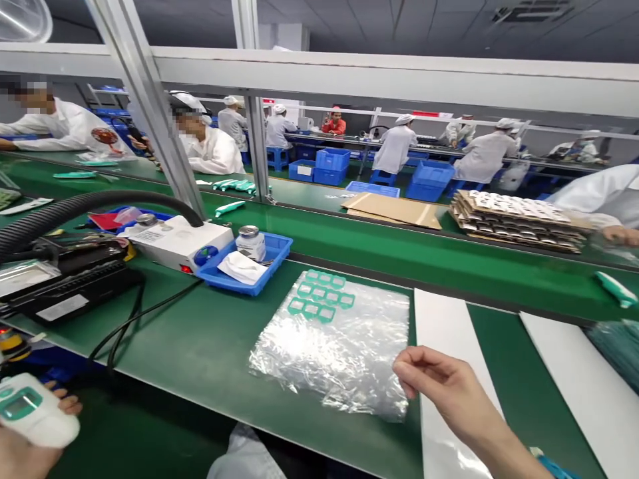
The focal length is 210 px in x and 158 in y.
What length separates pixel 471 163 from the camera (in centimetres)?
267.6

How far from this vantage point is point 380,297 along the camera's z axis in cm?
43.8

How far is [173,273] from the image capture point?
1.629 feet

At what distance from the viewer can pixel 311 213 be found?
0.85 meters

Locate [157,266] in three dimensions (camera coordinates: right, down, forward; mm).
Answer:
(-391, 87, 502)

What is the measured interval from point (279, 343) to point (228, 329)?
105 mm

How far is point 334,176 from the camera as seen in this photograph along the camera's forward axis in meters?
3.11

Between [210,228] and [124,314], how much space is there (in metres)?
0.26

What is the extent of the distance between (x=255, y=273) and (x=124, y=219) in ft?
1.40

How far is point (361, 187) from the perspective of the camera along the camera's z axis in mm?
1758

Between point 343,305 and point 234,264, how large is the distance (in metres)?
0.27

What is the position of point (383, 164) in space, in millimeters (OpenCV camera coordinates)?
(949, -1475, 3039)

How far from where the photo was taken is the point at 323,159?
2845mm

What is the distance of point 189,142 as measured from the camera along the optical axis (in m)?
1.20

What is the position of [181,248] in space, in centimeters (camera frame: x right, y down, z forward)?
(-28.0, 2.3, 42.0)

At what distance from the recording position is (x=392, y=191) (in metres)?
1.70
